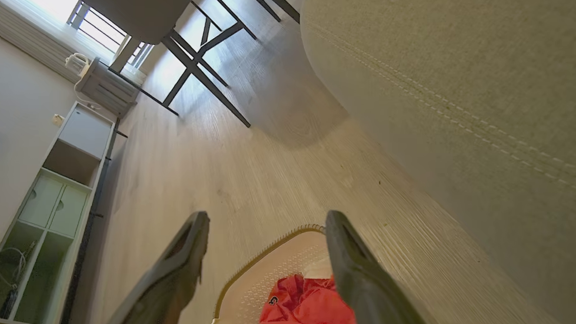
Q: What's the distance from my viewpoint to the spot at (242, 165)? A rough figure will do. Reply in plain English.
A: That's 104 centimetres.
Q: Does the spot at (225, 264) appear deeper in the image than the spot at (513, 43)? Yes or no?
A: yes
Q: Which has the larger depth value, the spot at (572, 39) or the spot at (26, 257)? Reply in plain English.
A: The spot at (26, 257) is the more distant one.
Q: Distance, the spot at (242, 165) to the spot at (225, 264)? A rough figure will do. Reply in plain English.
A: Around 35 centimetres.
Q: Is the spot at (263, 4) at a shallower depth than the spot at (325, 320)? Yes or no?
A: no
